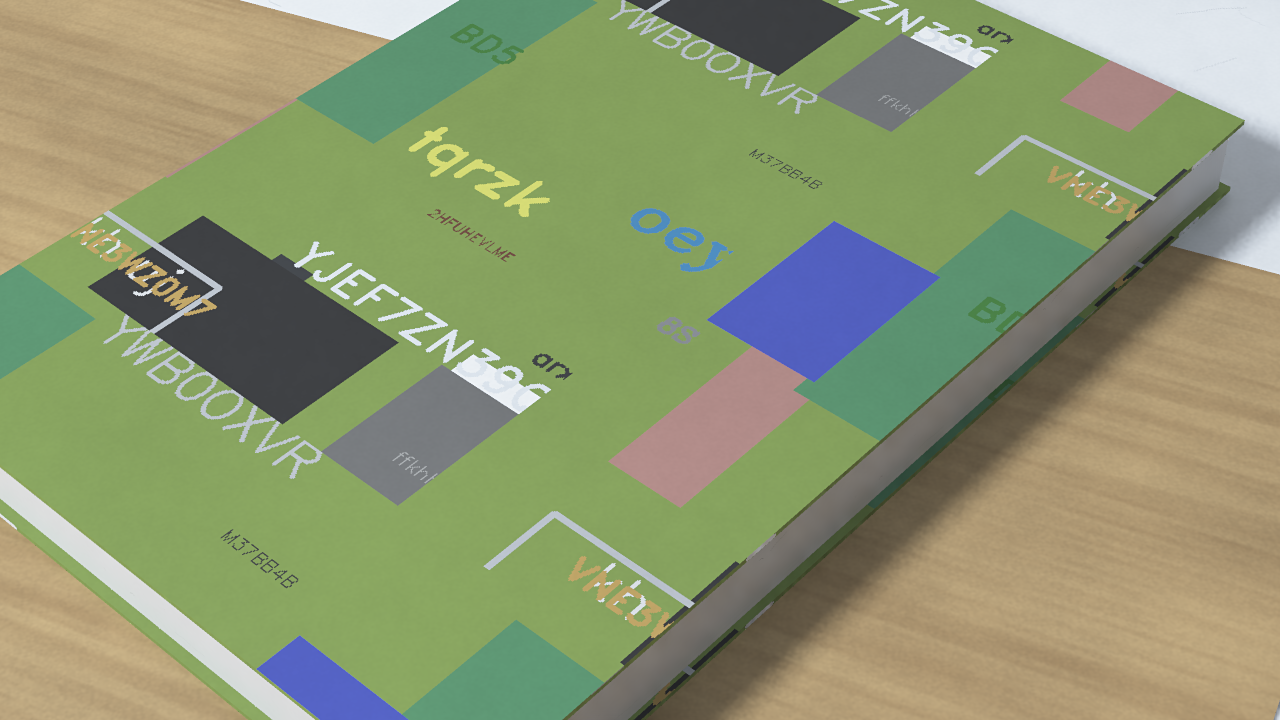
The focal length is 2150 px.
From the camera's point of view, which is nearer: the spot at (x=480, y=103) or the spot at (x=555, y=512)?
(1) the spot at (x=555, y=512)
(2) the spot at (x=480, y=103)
1
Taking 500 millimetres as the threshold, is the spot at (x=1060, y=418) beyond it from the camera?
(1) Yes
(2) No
2
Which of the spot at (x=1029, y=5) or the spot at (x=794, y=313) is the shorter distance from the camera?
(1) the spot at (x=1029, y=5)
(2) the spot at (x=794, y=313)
2
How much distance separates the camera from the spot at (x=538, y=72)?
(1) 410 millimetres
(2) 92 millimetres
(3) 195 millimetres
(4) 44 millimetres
1
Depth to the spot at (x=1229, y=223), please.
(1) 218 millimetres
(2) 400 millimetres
2
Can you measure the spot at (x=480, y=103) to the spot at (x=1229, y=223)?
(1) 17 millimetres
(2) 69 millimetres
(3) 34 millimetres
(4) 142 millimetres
4
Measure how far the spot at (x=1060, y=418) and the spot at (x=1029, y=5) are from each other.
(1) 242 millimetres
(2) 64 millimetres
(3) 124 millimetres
3
